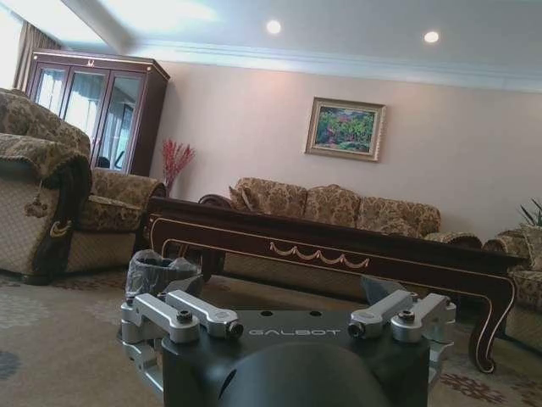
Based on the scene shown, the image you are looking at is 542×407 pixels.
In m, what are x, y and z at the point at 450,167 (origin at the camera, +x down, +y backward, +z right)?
(-0.404, -3.471, 1.939)

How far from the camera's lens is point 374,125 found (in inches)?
142.92

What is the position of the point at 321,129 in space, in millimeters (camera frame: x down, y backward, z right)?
(-858, -3725, 613)

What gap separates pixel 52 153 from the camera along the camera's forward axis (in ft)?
4.842

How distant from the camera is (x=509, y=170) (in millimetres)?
3380

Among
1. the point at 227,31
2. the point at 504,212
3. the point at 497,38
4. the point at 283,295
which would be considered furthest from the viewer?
the point at 227,31

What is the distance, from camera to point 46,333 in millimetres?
1039

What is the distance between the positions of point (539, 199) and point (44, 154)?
13.638ft

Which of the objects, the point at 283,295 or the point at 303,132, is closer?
the point at 283,295

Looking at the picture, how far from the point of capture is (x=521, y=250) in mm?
2125

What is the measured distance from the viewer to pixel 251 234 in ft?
5.213

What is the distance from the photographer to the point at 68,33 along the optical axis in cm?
390.7

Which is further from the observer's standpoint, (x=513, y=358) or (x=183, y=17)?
(x=183, y=17)

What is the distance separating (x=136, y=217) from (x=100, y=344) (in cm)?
125.0

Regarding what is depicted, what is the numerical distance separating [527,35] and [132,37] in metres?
4.234

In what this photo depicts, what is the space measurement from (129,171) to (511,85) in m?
4.152

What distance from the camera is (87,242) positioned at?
1830 mm

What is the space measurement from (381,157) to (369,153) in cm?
13.1

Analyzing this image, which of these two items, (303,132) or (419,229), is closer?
(419,229)

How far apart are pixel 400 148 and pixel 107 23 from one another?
365.4 cm

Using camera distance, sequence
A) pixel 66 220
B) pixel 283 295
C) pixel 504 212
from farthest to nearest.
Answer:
pixel 504 212, pixel 283 295, pixel 66 220

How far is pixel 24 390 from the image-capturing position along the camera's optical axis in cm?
72.4

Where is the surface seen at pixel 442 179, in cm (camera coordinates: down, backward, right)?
(-27.9, -347.0, 184.8)
